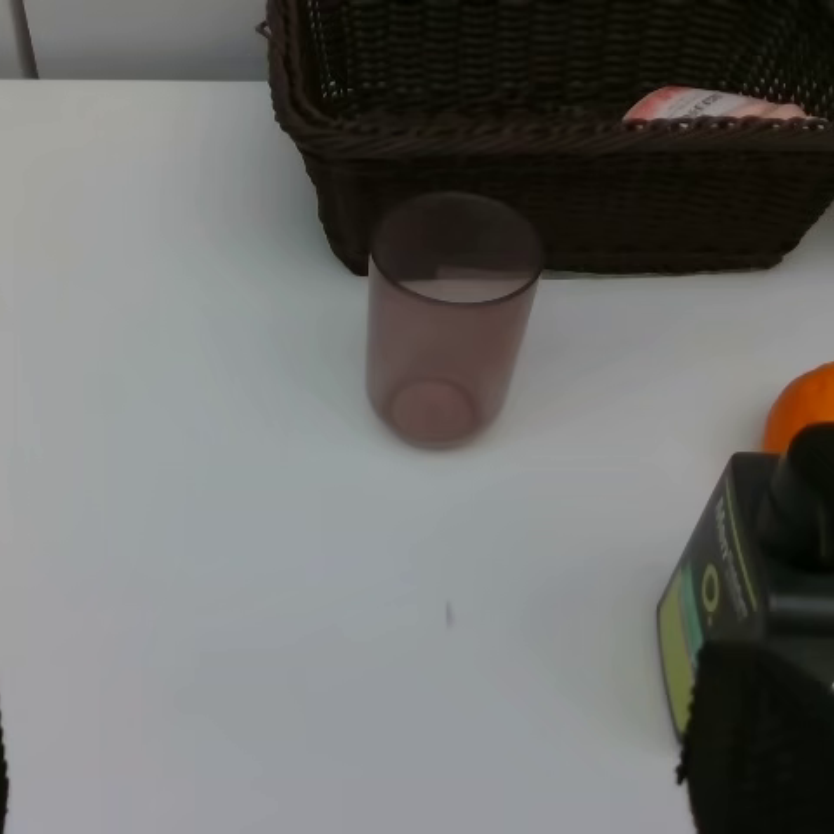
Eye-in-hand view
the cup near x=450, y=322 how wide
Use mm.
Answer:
Probably around 62 mm.
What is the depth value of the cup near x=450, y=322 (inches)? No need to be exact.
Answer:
16 in.
